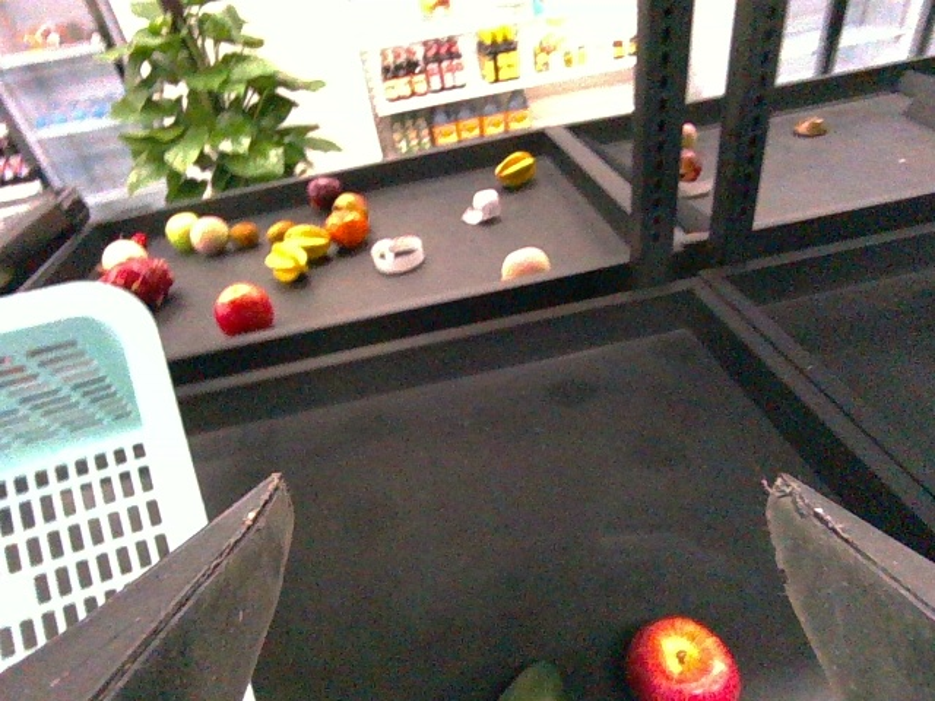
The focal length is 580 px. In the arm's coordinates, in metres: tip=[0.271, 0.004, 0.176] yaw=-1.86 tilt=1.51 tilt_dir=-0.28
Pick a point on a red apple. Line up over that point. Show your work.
Red apple: at (681, 659)
Where the gripper would land: below the picture
Gap right in the picture ≈ 0.091 m
Gap up in the picture ≈ 0.158 m
Picture right, in the arm's axes = (cos(yaw), sin(yaw)) = (cos(-1.86), sin(-1.86)) = (-0.285, -0.958)
Picture up, in the arm's axes = (-sin(yaw), cos(yaw)) = (0.958, -0.285)
Move = gap right · picture right + gap up · picture up = 0.091 · (-0.285, -0.958) + 0.158 · (0.958, -0.285) = (0.125, -0.132) m
Goal = tip + move = (0.271, 0.004) + (0.125, -0.132) = (0.396, -0.128) m
Length of the move = √(0.125² + (-0.132)²) = 0.182 m
Already lined up (within 0.02 m)? 0.182 ≥ 0.02, so no
